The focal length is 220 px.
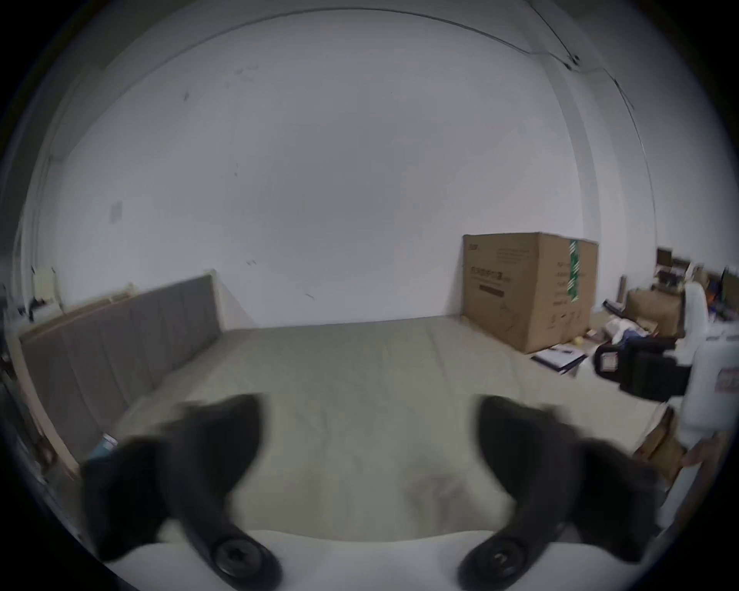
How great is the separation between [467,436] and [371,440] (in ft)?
0.73

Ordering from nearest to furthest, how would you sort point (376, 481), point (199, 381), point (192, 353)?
point (376, 481) → point (199, 381) → point (192, 353)

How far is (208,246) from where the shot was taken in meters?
1.04

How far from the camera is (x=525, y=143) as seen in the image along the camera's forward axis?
1.13 m

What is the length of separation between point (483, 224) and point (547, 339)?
0.81 m

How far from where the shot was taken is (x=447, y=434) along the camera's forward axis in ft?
1.38

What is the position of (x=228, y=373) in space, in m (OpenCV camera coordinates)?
(-0.530, 0.287, 0.674)

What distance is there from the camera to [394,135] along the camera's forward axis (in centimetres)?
105.3

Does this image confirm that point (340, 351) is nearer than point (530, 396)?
No

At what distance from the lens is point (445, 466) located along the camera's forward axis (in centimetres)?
33.7

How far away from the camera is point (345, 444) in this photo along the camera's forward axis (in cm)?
41.4

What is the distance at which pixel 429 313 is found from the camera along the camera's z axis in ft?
4.29

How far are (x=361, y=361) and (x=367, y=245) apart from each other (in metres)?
0.65

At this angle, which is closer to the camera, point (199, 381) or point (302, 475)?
point (302, 475)

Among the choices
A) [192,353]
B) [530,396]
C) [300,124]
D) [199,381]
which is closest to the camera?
[530,396]

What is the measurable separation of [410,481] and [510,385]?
0.45 m

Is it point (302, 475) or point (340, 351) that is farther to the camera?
point (340, 351)

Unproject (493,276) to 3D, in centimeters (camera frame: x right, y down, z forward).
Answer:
(61.2, -9.9, 97.4)

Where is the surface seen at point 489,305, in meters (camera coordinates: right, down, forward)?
(0.614, 0.046, 1.018)

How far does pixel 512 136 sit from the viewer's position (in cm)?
111.3

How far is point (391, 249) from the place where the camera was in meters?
1.20

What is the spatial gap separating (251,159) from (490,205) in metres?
1.50

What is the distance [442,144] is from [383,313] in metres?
1.12
